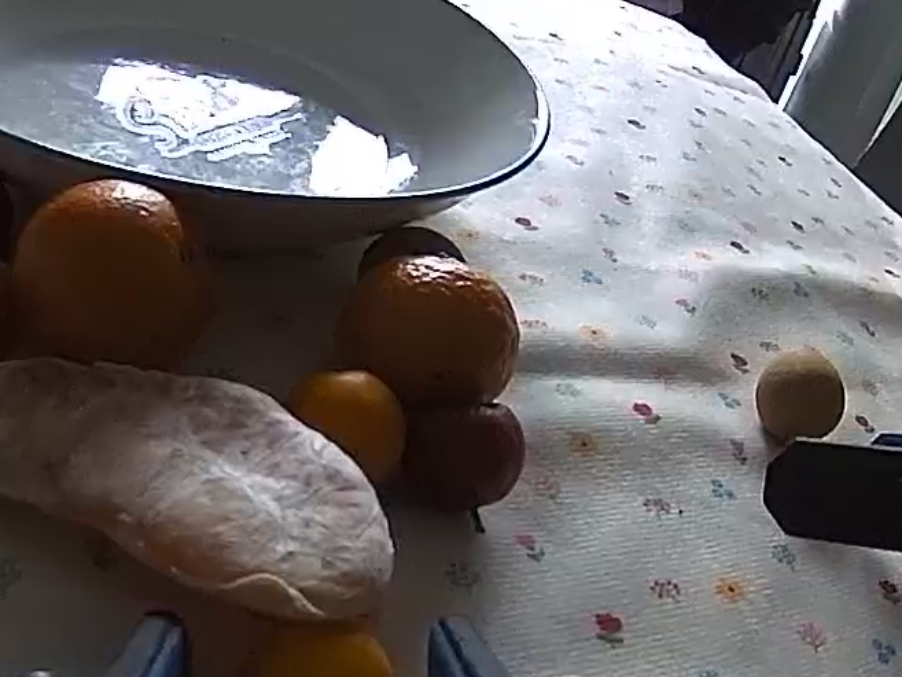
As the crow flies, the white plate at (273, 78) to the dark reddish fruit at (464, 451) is 7.1 in.
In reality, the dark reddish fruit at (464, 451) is 1.0 in wide.
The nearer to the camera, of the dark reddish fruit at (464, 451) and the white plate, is the dark reddish fruit.
